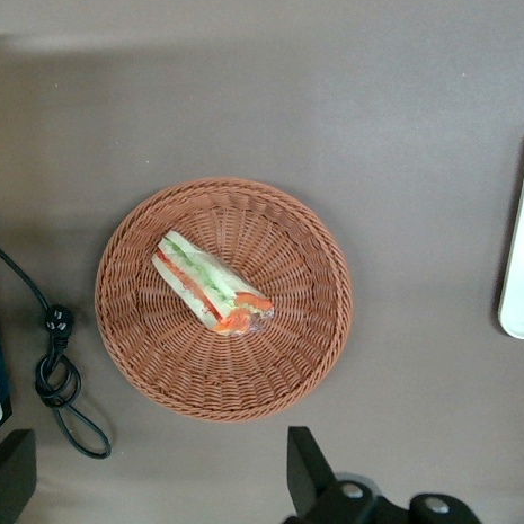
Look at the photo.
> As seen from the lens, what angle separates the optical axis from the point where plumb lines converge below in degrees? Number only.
13
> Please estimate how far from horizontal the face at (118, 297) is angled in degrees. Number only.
59
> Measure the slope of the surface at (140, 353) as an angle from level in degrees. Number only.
57
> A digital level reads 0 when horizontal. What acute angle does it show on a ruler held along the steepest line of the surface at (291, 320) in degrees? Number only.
3
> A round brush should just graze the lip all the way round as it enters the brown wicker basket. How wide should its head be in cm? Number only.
27.0
